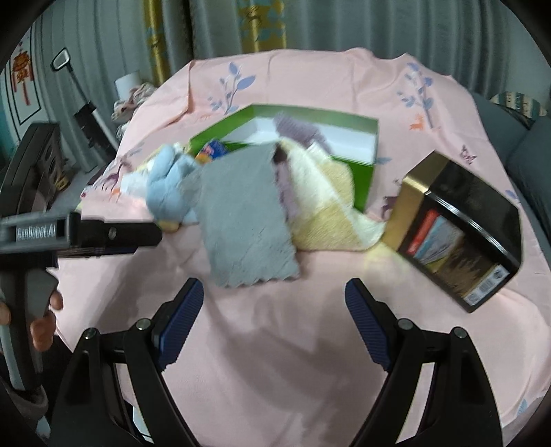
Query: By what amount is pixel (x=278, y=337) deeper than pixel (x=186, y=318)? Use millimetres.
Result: 73
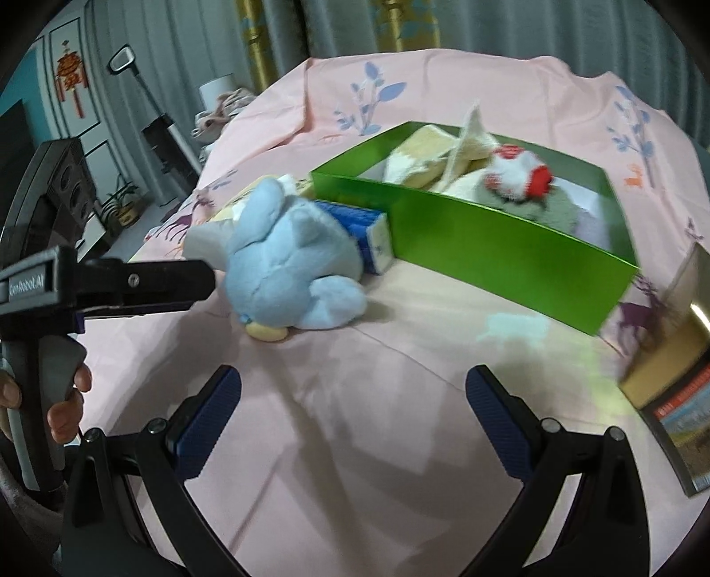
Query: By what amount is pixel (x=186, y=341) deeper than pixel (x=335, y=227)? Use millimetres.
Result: 30
